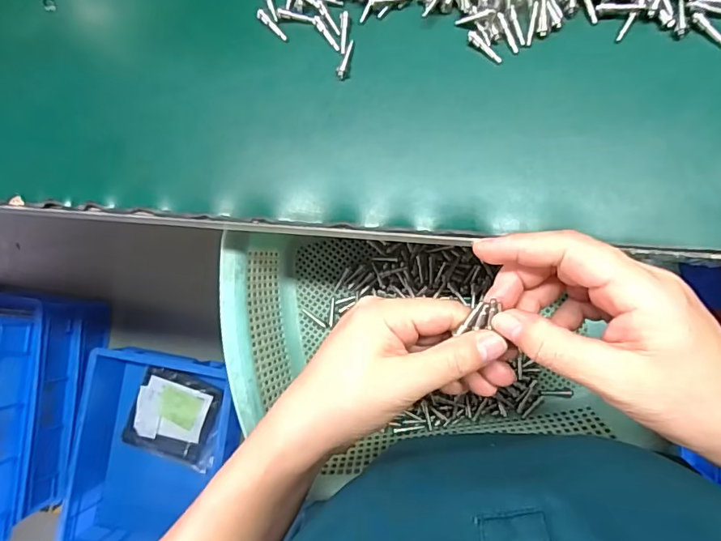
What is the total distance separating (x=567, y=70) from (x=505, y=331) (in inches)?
6.13

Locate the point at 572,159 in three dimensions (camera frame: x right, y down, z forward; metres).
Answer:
(0.117, -0.061, 0.270)

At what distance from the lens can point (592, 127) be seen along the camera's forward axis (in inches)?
10.65

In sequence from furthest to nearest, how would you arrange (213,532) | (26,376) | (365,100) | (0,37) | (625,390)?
(26,376), (0,37), (365,100), (213,532), (625,390)

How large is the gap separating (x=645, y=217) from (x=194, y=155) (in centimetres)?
26.0

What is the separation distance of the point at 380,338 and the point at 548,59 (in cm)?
18.5

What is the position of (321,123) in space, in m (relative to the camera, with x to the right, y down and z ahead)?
(-0.023, -0.088, 0.293)

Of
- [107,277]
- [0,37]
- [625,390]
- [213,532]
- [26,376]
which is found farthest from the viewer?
[107,277]

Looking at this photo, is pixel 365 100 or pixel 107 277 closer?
pixel 365 100

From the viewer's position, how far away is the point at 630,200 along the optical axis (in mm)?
264

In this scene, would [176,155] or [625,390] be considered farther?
[176,155]

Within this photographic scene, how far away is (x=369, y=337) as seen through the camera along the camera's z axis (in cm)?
24.2

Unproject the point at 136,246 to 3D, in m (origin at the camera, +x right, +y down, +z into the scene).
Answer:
(-0.508, -0.054, 1.112)

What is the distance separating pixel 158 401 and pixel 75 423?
0.15m

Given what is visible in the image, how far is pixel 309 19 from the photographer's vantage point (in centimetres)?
29.6

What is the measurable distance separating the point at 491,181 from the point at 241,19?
0.18 m

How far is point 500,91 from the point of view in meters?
0.28

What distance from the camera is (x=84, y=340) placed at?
1009mm

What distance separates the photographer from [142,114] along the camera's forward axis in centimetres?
31.0

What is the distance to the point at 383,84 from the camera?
0.29 m

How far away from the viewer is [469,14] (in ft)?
0.93

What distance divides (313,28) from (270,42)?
2.7 centimetres

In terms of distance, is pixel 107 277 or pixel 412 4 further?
pixel 107 277
